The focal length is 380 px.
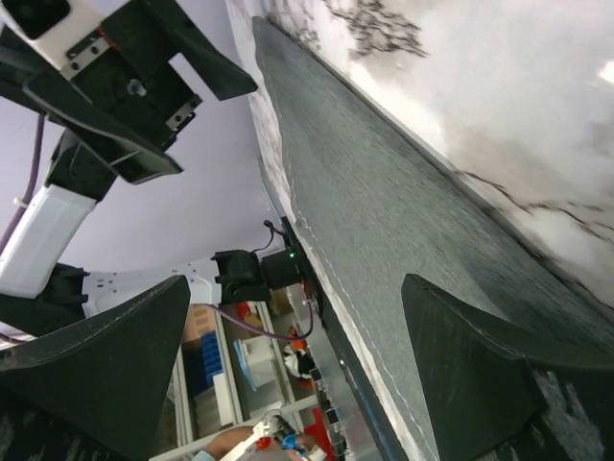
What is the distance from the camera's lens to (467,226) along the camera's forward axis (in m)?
0.148

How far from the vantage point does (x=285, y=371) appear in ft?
7.870

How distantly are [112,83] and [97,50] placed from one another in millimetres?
26

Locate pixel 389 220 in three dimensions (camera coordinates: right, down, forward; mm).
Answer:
(47, -7, 225)

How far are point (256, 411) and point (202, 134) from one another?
83.51 inches

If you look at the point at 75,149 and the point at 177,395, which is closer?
the point at 75,149

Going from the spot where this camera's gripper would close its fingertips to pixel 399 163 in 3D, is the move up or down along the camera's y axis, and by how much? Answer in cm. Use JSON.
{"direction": "up", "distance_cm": 5.4}

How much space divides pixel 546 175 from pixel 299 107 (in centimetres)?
26.2

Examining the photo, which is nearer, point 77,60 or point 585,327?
point 585,327

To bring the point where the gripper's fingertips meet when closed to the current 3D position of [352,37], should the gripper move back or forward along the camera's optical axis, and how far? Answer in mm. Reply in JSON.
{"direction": "forward", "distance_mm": 46}

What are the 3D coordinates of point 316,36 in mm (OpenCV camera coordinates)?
(4, -128, 246)

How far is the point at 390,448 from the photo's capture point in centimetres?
44.0

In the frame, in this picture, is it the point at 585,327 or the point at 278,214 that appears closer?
the point at 585,327

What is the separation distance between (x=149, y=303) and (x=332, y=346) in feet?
1.781

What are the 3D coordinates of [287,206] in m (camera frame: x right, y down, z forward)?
(-0.038, -0.044, 0.648)

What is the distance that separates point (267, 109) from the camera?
52.8cm

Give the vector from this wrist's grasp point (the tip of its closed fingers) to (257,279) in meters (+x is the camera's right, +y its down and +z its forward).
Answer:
(-0.079, 0.058, 0.466)

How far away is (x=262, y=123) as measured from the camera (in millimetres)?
613

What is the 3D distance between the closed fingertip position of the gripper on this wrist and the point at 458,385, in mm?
72

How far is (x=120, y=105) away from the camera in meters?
0.310

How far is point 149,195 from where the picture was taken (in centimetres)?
80.1

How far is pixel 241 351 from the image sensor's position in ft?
8.070

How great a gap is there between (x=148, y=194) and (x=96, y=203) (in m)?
0.386

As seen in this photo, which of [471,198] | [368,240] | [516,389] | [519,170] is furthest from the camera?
[368,240]

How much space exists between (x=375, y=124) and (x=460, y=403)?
0.147m

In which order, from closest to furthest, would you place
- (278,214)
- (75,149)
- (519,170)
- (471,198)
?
(519,170)
(471,198)
(75,149)
(278,214)

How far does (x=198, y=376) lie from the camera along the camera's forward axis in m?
2.570
